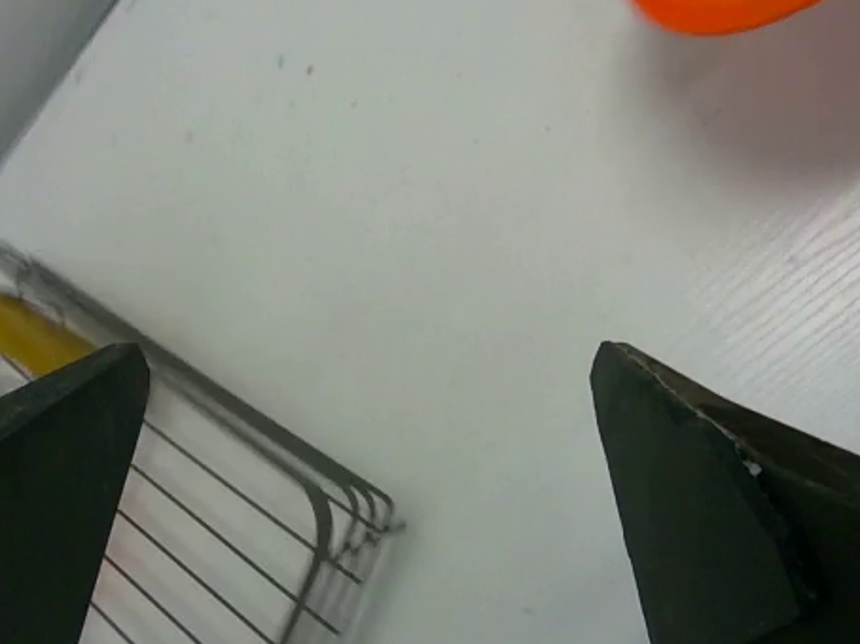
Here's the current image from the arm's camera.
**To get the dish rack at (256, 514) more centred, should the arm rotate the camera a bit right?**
No

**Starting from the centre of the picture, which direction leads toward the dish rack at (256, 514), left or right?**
Left

